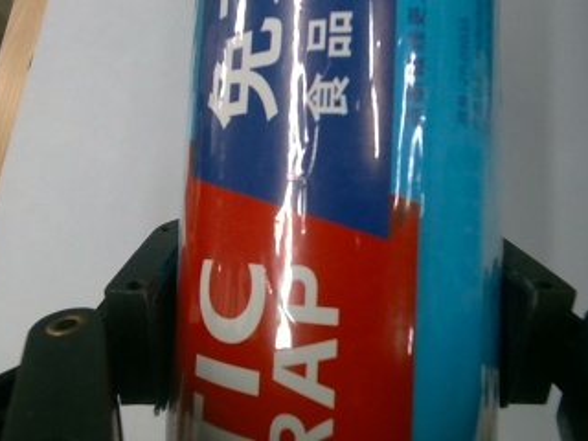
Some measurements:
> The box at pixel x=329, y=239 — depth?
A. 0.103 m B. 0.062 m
B
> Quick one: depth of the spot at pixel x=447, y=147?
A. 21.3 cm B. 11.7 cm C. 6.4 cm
C
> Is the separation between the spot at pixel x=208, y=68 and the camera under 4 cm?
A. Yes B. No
B
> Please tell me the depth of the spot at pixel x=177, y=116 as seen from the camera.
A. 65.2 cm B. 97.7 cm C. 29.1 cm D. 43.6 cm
C
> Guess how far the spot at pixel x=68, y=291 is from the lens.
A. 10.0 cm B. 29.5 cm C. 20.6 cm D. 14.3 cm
B
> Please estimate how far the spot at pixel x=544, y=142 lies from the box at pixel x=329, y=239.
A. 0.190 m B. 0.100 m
A
